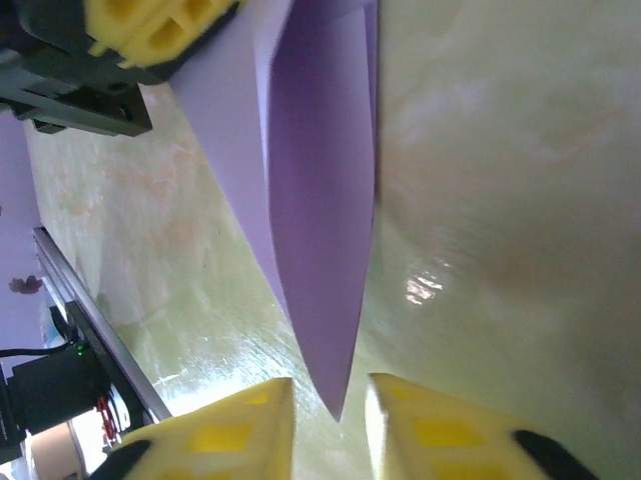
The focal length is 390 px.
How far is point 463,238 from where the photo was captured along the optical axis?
0.266ft

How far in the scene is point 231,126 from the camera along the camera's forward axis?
128mm

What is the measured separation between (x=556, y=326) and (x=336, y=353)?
0.054m

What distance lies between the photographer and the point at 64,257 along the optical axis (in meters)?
0.451

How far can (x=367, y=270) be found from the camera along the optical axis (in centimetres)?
10.2

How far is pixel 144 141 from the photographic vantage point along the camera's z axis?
19.7 cm

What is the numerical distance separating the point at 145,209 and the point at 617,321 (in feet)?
0.694

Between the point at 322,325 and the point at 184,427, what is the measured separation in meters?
0.045

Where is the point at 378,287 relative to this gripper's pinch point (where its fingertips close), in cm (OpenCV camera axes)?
(1.2, -2.4, 0.8)

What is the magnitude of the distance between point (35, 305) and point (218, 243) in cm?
61.4

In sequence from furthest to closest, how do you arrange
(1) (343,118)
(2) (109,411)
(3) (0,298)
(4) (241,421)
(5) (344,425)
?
(3) (0,298)
(2) (109,411)
(5) (344,425)
(1) (343,118)
(4) (241,421)

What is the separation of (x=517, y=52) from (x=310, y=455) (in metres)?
0.137

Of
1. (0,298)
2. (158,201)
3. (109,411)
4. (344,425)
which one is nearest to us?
(344,425)

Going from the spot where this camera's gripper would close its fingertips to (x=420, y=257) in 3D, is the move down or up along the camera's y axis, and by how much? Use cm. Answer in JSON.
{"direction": "up", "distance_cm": 3.3}

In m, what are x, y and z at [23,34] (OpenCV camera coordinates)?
(-0.061, -0.042, 0.078)

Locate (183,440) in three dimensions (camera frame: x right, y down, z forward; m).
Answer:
(-0.023, 0.033, 0.065)

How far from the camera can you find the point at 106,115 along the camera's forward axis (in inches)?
4.73

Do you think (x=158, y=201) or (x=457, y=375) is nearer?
(x=457, y=375)

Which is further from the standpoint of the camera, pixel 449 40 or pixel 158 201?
pixel 158 201

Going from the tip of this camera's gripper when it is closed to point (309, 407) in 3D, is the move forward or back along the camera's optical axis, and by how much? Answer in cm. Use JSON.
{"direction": "forward", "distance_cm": 4.1}

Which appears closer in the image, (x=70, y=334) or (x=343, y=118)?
(x=343, y=118)

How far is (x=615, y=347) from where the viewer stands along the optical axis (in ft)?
0.212

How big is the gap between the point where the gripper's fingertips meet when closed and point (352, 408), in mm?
30

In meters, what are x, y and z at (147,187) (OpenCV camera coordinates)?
(-0.093, -0.028, 0.206)

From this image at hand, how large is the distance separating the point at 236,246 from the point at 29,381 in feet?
0.979

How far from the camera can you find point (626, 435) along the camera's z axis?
0.216 ft

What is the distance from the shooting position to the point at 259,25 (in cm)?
10.6
